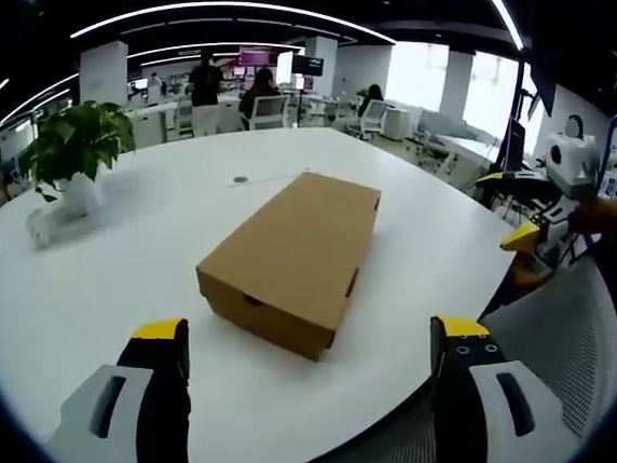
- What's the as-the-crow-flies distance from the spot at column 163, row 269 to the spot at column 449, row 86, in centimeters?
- Approximately 563.2 cm.
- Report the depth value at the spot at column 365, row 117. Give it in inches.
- Approximately 118.5 in.
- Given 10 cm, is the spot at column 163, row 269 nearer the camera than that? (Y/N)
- N.
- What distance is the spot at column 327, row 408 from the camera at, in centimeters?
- Approximately 18.9 cm.
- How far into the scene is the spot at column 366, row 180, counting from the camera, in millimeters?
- Approximately 659 mm.
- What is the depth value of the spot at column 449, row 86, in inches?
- Approximately 139.3 in.
